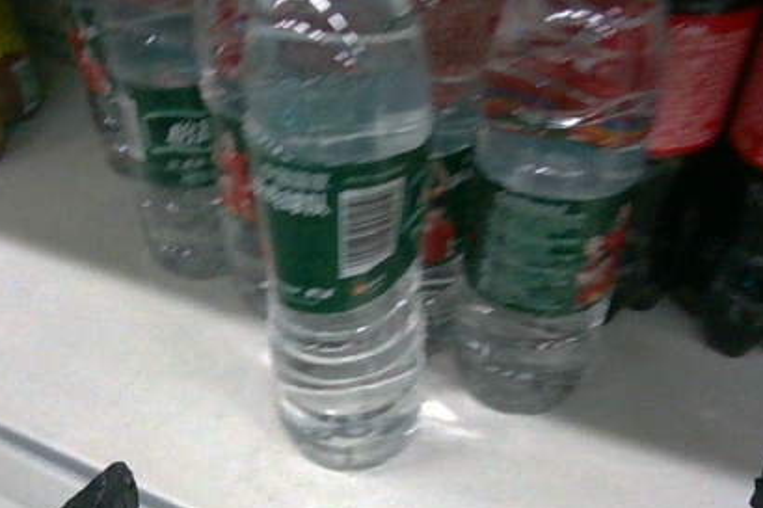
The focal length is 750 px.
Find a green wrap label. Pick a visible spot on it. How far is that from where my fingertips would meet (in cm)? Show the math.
Where the fingertips would meet: at (436, 480), depth ≈ 10.1 cm
Green wrap label: at (343, 222), depth ≈ 22.6 cm
Ahead = object depth - fingertip depth = 22.6 - 10.1 = 12.5 cm
Right of the fingertips ≈ -1.7 cm
Down from the fingertips ≈ -5.0 cm
Total distance = sqrt(ahead^2 + right^2 + down^2) = sqrt(12.5^2 + (-1.7)^2 + (-5.0)^2) = 13.6 cm
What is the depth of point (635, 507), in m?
0.30
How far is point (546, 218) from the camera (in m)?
0.27
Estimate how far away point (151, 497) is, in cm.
30.9
